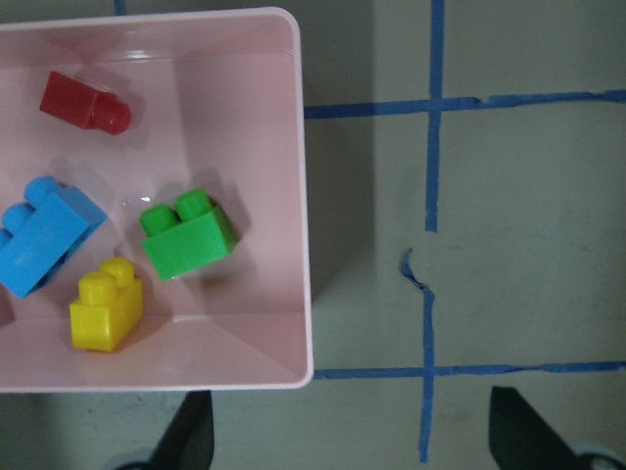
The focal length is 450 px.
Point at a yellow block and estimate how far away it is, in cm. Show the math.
Pixel: (108, 308)
Edges: (104, 263), (108, 351)
Span in the image = √((108 − 104)² + (351 − 263)²) = 88 px
Physical span ≈ 7.4 cm
Distance = focal length × physical span / span in the image = 450 × 7.4 / 88 = 37.8 cm
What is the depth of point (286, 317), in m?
0.411
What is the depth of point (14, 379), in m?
0.329
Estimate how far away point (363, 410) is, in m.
0.475
